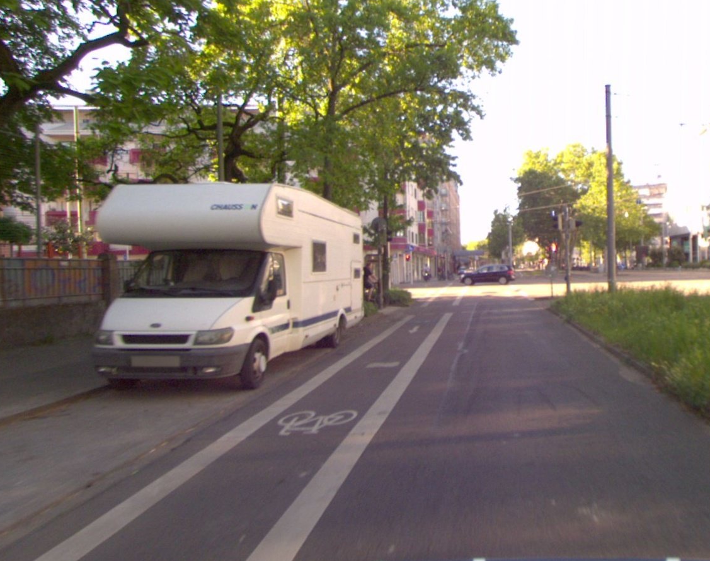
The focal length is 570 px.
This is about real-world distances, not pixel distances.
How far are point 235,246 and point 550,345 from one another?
648 cm

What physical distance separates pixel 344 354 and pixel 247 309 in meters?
4.07

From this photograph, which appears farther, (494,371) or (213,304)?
(494,371)

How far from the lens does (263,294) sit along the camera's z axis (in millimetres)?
9179

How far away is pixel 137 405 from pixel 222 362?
151 centimetres

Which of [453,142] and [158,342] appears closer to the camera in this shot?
[158,342]

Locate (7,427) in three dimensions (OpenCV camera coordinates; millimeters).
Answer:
(-3528, 1562, 7114)

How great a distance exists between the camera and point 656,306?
1102cm

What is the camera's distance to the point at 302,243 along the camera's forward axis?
9442mm

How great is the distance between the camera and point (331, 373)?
974 cm

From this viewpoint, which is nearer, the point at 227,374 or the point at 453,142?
the point at 227,374

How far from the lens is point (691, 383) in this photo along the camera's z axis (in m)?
5.62

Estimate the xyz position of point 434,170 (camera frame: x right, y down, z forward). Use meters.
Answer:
(3.84, -5.04, 25.91)

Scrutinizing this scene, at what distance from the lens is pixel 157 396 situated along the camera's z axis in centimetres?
867

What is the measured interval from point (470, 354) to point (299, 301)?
3.34 m

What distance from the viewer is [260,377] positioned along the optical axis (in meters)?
8.16

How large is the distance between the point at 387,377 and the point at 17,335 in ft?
24.5

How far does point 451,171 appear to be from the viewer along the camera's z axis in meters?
25.7

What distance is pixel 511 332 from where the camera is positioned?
13049 mm

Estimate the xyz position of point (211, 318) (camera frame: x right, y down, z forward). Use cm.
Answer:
(-167, 46, 779)

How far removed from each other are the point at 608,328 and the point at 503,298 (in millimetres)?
15884

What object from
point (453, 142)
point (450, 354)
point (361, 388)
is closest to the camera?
point (361, 388)

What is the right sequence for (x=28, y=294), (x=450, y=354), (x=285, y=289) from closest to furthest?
1. (x=285, y=289)
2. (x=450, y=354)
3. (x=28, y=294)
